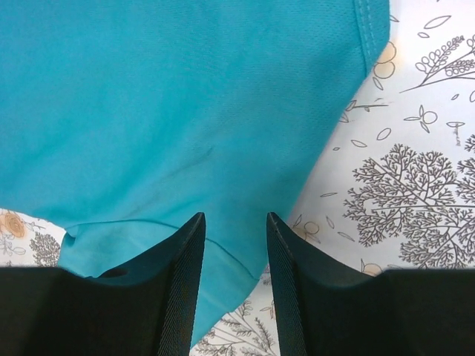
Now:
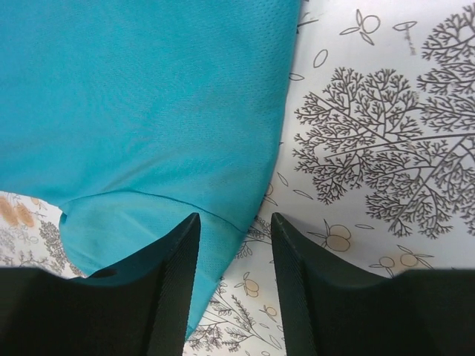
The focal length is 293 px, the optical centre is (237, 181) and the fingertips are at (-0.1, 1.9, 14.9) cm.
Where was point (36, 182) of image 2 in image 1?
[41, 201]
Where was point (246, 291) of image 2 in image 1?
[272, 314]
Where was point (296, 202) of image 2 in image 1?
[338, 242]
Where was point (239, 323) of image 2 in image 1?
[257, 343]
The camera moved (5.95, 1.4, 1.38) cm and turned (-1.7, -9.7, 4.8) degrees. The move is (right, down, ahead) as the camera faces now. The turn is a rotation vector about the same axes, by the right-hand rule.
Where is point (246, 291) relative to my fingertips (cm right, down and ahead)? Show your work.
In image 1: (272, 314)
Lens distortion: small
Corrected for the turn = (272, 314) rotated by (1.7, 9.7, -4.8) degrees = (334, 303)
Parallax in x = 334 − 246 = 88 px
Pixels from centre = 334 − 237 = 97 px
Depth = (focal length × move right − pixels from centre × move ahead) ÷ parallax = (293 × 5.95 − 97 × 1.38) ÷ 88 = (1743.35 − 133.86) ÷ 88 = 1609.49 ÷ 88 = 18.3 cm
Right of the camera = (x − centre x) × depth ÷ focal length = (246 − 237) × 18.3 ÷ 293 = 0.6 cm
Down from the camera = (y − centre y) × depth ÷ focal length = (291 − 181) × 18.3 ÷ 293 = 6.9 cm
From the fingertips = (right, down, depth) − fingertips = (0.6, 6.9, 18.3) − (-0.1, 1.9, 14.9) = (0.7, 5.0, 3.4) cm
Between the fingers? no
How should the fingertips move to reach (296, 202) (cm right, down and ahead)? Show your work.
In image 1: (338, 242)
Lens distortion: small
Corrected for the turn = (338, 242) rotated by (1.7, 9.7, -4.8) degrees = (402, 226)
Parallax in x = 402 − 296 = 106 px
Pixels from centre = 402 − 237 = 165 px
Depth = (focal length × move right − pixels from centre × move ahead) ÷ parallax = (293 × 5.95 − 165 × 1.38) ÷ 106 = (1743.35 − 227.7) ÷ 106 = 1515.65 ÷ 106 = 14.3 cm
Right of the camera = (x − centre x) × depth ÷ focal length = (296 − 237) × 14.3 ÷ 293 = 2.9 cm
Down from the camera = (y − centre y) × depth ÷ focal length = (202 − 181) × 14.3 ÷ 293 = 1.0 cm
From the fingertips = (right, down, depth) − fingertips = (2.9, 1.0, 14.3) − (-0.1, 1.9, 14.9) = (3.0, -0.9, -0.6) cm
Between the fingers? maybe
